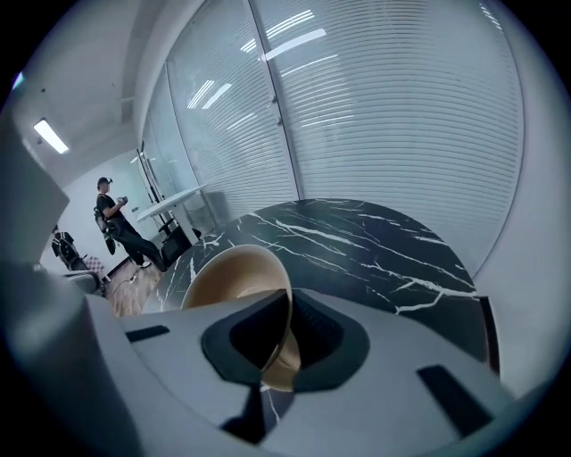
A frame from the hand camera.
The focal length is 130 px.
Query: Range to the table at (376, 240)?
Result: The depth is 28.1 cm.
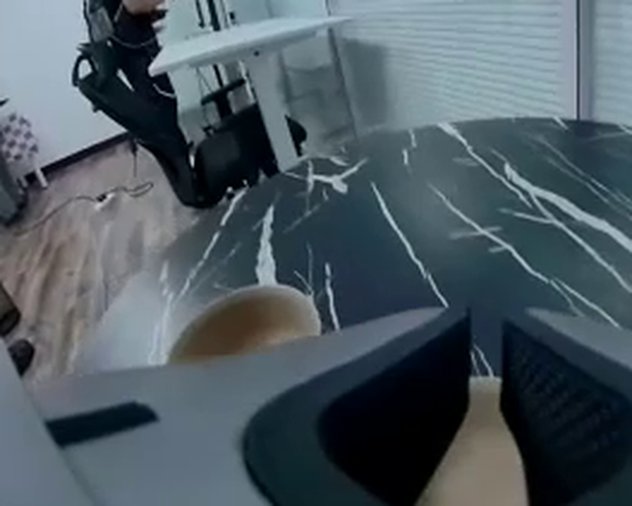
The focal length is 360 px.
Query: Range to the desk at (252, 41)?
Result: The depth is 99.9 cm.
